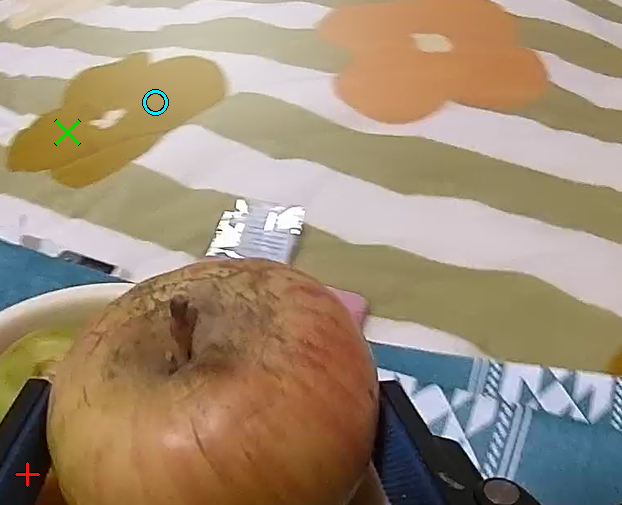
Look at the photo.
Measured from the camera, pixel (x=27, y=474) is 8 cm away.
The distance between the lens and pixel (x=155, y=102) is 57 cm.
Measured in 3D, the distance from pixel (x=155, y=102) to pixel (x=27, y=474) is 55 cm.
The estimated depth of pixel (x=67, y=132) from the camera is 58 cm.
